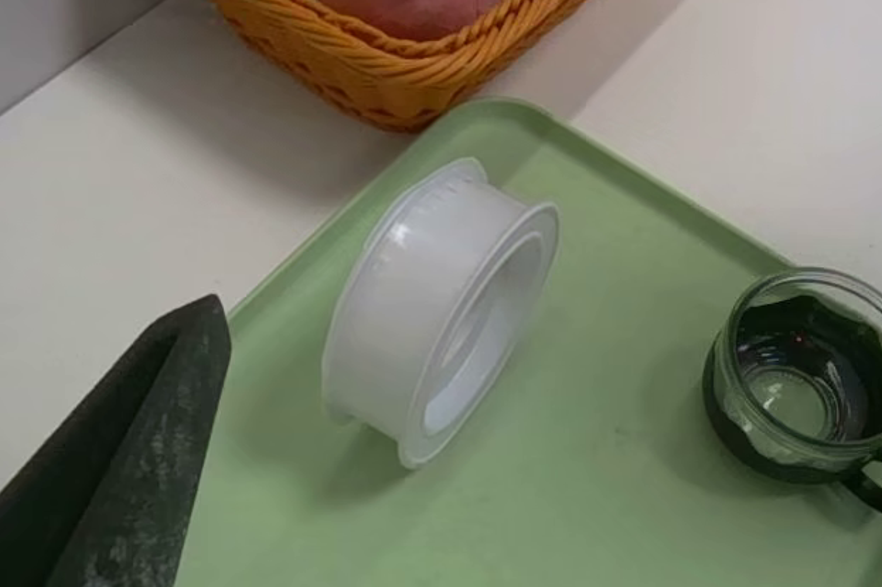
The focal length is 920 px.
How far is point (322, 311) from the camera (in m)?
0.386
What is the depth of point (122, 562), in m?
0.087
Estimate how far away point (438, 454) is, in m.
0.360
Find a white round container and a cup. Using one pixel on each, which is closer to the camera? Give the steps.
White round container: pixel (448, 277), depth ≈ 28.0 cm
Cup: pixel (807, 391), depth ≈ 37.8 cm
Depths: 28.0 < 37.8
Closer: white round container
